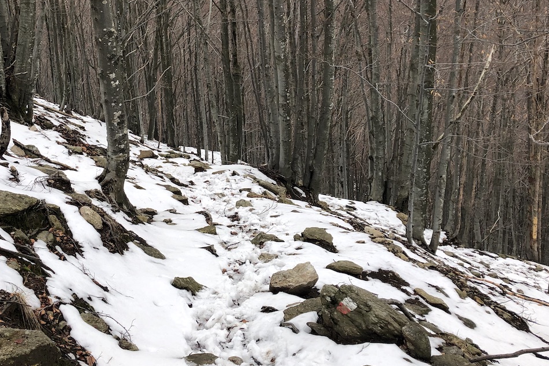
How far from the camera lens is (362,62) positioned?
1355 cm

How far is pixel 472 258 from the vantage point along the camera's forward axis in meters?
10.7

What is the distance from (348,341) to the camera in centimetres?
367

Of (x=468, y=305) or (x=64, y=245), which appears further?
(x=468, y=305)

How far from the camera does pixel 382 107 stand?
13665mm

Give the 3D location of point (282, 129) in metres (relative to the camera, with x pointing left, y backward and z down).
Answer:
(-0.14, -9.05, -1.17)

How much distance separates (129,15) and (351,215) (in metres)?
8.89

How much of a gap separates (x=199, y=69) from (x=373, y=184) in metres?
13.6

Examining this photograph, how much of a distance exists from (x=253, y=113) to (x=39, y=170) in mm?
23521

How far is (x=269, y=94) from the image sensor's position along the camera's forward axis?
971cm

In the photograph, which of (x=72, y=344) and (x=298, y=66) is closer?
(x=72, y=344)

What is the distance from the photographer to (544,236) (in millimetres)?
22660

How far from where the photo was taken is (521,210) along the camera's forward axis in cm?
2348

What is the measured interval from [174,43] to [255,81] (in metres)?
5.42

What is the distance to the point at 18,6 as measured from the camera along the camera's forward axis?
6865 mm

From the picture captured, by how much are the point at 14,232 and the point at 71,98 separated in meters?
11.1

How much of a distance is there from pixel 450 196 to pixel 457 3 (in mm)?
10076

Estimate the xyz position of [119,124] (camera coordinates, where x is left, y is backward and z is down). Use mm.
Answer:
(1995, -5115, -745)

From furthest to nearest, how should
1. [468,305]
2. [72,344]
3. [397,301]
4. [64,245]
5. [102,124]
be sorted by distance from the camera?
[102,124], [468,305], [397,301], [64,245], [72,344]

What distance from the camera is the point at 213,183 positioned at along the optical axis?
9.23 m

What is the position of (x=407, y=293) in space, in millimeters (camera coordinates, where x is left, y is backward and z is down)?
(-1462, -5081, 1222)

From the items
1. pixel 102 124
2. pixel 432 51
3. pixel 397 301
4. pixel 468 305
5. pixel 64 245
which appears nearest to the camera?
pixel 64 245
